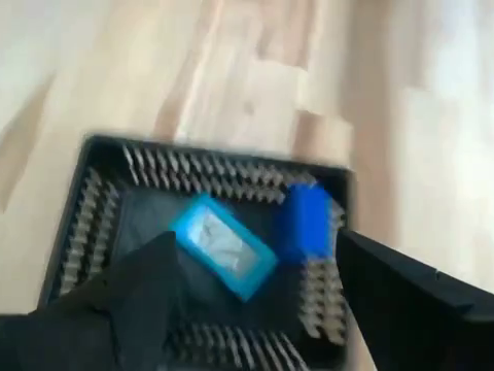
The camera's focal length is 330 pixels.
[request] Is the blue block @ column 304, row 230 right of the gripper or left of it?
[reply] right
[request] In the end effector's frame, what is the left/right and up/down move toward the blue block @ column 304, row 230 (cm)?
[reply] right: 2.4 cm, then down: 2.2 cm
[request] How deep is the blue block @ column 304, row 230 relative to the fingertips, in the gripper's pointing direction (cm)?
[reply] approximately 4.9 cm
